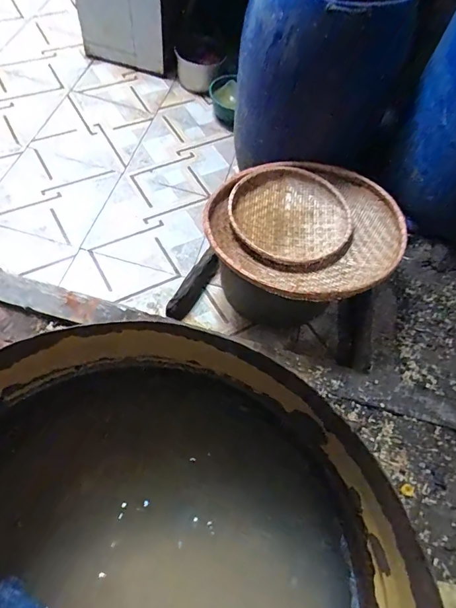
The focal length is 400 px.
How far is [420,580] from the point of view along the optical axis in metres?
0.38

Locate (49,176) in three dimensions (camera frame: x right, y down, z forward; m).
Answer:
(-0.695, -0.496, 1.571)

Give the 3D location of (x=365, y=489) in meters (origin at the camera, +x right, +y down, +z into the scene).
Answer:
(0.151, 0.203, 0.441)

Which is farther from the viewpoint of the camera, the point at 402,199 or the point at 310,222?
the point at 402,199

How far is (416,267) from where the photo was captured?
128.6 centimetres

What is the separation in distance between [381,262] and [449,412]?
435 mm

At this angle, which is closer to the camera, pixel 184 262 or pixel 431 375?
pixel 431 375

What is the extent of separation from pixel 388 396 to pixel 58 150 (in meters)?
1.52

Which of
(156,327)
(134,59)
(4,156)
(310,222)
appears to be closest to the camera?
(156,327)

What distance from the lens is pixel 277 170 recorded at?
128.7cm

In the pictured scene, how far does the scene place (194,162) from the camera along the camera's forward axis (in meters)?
1.72

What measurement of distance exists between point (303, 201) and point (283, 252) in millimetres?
223

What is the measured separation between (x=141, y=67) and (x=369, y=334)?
1.54 meters

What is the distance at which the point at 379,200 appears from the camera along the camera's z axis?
1204 millimetres

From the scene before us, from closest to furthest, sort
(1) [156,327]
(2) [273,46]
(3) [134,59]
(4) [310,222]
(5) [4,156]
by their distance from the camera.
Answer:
(1) [156,327] < (2) [273,46] < (4) [310,222] < (5) [4,156] < (3) [134,59]

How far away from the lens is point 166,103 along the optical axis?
189.9 centimetres

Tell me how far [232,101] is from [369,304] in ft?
3.72

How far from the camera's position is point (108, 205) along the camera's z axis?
153.0cm

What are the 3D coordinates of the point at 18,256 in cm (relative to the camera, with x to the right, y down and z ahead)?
(-73.5, -16.6, 141.2)

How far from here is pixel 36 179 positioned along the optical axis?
1.56 m

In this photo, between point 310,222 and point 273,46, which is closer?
point 273,46

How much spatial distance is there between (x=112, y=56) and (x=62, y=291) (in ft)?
4.14

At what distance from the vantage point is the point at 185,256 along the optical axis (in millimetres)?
1472
